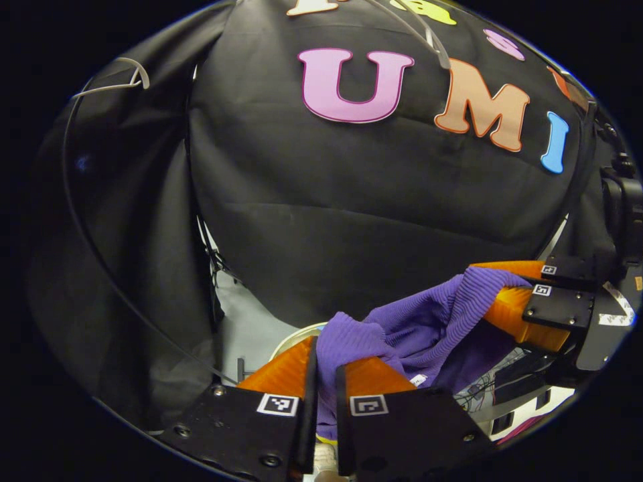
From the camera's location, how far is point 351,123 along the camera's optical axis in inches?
16.35

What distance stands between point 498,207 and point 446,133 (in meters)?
0.297

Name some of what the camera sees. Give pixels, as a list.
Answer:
- purple garment (418, 328)

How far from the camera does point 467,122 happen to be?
13.77 inches

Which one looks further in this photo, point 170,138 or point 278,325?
point 278,325

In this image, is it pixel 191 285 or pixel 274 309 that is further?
pixel 274 309

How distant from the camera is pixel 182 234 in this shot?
0.563m

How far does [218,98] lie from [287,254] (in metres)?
0.583

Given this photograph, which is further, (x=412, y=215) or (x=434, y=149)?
(x=412, y=215)

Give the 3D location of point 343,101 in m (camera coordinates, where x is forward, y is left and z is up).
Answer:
(0.381, -0.045, 0.354)

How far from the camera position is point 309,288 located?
2.491ft

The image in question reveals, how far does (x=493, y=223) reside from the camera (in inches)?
19.51

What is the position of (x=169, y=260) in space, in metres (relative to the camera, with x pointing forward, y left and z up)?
(0.516, 0.449, -0.062)

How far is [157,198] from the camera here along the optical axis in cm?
44.8

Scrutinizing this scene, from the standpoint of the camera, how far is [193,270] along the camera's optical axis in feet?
2.048

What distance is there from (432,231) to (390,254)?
0.491 ft

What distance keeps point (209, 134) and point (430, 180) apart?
0.614m

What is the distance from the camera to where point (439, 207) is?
50.4 centimetres
